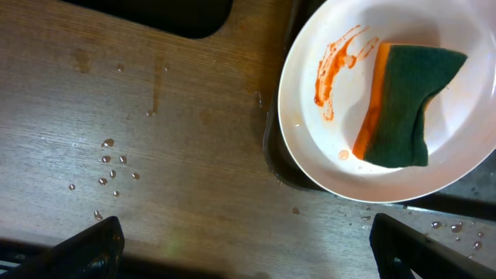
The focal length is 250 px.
[INFO] the sponge @ <415, 70> offset left or right of the fingertips: right by 12.4 cm
[INFO] measured depth of the plate @ <452, 24>: 19.8 cm
[INFO] remaining stroke from the jaw tips to the sponge @ <415, 70>: 11.9 cm
[INFO] gripper-frame vertical shift to the sponge @ <415, 70>: up by 3.8 cm
